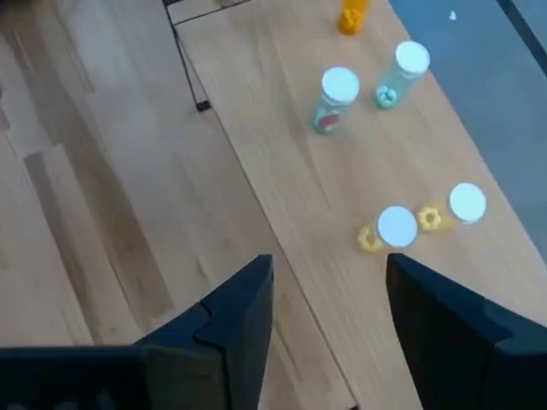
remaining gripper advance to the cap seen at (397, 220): 126 mm
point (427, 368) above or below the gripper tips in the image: below
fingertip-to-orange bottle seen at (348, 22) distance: 281 mm
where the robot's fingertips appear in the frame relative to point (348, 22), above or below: below
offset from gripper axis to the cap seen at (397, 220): right: 51 mm; down: 38 mm
